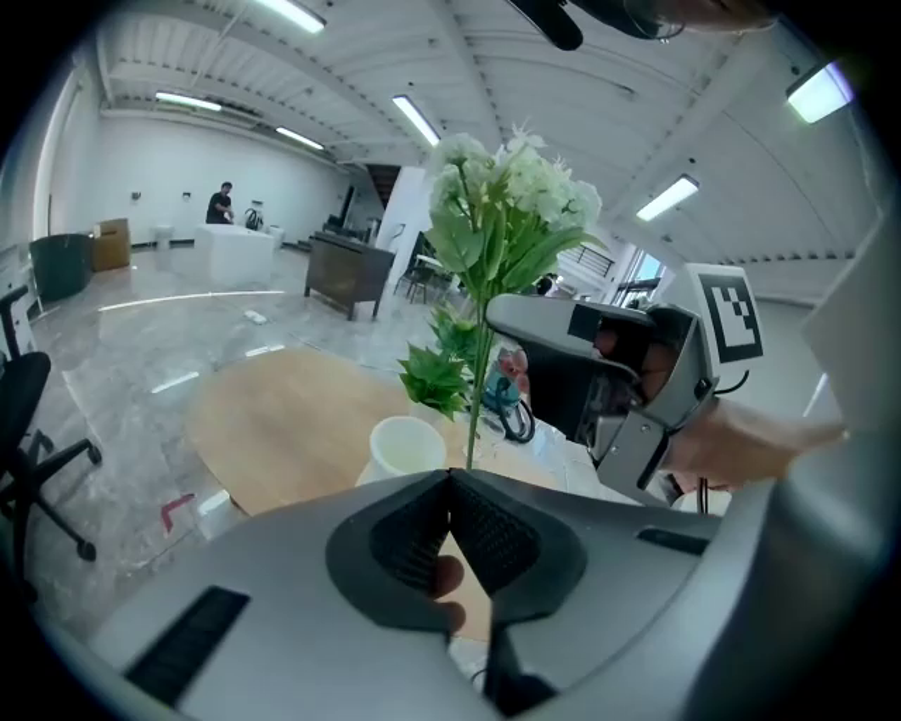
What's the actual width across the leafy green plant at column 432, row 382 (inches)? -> 6.2 inches.
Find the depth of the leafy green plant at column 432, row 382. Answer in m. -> 0.467 metres.
